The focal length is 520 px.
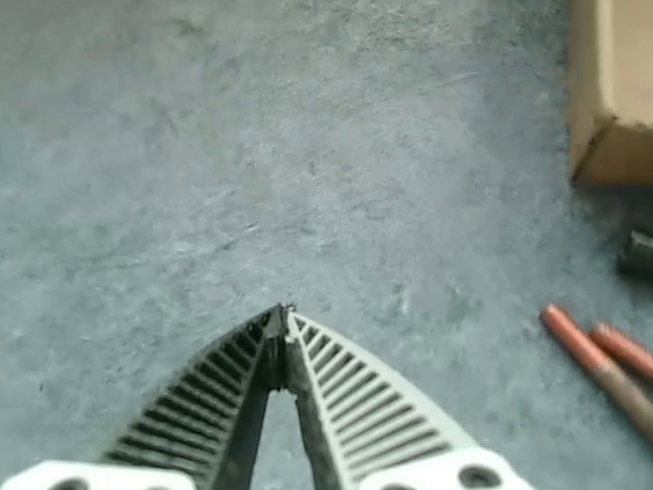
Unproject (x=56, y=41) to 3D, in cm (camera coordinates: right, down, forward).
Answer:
(-16.9, -12.8, 32.3)

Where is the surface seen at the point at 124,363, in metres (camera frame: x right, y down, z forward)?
(-0.092, 0.054, 0.238)

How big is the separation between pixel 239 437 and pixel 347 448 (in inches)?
0.81

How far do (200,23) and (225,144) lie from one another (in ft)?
0.284

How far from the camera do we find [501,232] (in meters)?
0.224

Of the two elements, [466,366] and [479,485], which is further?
[466,366]

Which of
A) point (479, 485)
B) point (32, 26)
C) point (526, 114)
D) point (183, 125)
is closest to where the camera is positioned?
point (479, 485)

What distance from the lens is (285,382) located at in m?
0.121

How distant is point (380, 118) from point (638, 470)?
0.582ft

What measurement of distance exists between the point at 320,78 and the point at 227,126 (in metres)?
0.055

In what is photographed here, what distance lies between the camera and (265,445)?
213 millimetres

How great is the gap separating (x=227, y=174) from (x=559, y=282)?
16.0 centimetres

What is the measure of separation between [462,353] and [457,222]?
0.056 meters

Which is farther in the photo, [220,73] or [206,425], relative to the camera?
[220,73]

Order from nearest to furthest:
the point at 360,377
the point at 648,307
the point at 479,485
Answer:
the point at 479,485
the point at 360,377
the point at 648,307

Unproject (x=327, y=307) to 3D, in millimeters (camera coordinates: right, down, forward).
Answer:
(0, 27, 228)

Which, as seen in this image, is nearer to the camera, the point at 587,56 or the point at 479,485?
the point at 479,485

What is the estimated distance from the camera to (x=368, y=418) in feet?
0.301

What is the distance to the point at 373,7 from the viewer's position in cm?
28.2

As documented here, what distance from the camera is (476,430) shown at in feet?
0.655

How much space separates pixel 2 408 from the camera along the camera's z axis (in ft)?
0.797

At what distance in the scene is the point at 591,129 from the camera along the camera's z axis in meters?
0.196

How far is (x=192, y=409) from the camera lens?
91mm
